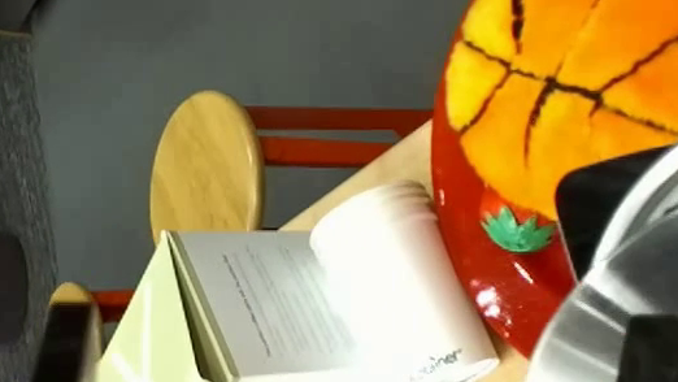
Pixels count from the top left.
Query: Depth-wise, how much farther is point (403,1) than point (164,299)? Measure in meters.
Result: ~1.63 meters
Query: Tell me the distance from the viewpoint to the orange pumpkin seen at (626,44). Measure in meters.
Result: ~0.41 meters
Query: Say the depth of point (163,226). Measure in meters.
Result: ~1.68 meters
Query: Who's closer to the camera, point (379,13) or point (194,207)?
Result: Point (194,207)
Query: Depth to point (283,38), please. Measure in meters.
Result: ~2.61 meters
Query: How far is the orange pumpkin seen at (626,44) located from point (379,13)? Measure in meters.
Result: ~1.91 meters
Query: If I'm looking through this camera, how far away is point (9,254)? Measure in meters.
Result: ~4.15 meters
